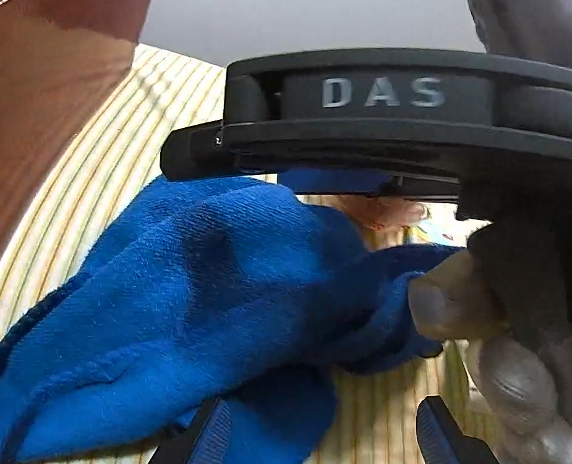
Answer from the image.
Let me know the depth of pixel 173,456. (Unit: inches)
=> Approx. 3.1in
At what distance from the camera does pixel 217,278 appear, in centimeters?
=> Approx. 13.3cm
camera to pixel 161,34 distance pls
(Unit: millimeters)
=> Approx. 555mm
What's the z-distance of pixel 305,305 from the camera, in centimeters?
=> Approx. 13.5cm
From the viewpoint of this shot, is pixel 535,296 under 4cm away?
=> No
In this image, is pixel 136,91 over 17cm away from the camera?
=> Yes
